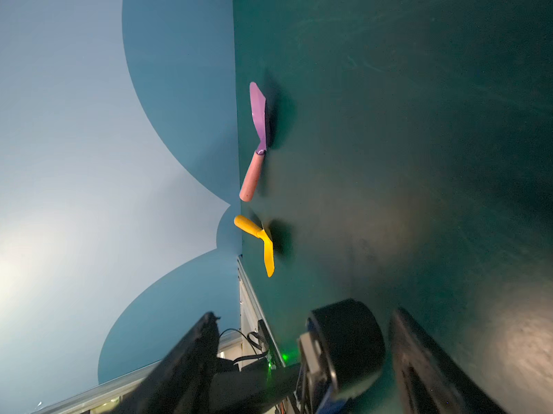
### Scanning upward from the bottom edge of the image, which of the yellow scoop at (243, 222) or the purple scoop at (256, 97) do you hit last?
the purple scoop

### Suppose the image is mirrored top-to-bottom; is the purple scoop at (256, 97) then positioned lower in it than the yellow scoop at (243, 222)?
yes

